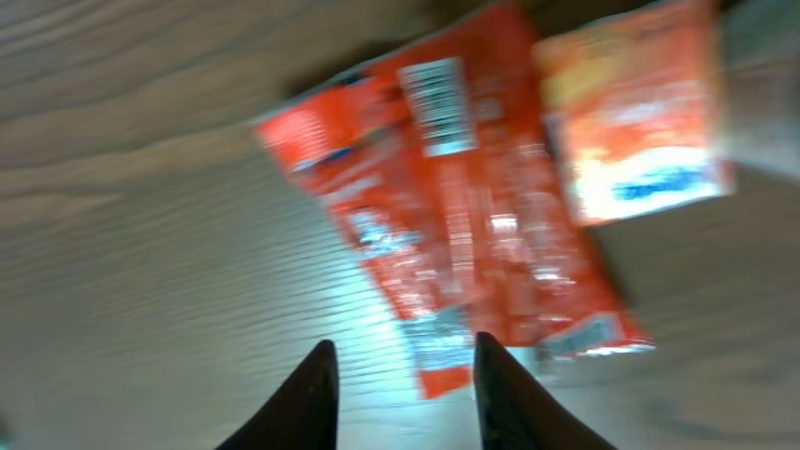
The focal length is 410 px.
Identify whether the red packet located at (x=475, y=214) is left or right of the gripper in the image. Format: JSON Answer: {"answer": "right"}
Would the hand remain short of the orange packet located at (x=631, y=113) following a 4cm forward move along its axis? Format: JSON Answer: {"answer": true}
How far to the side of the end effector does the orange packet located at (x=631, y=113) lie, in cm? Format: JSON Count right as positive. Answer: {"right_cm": 8.4}
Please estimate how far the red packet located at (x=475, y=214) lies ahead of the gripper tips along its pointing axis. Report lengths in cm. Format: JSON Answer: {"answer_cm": 7.9}
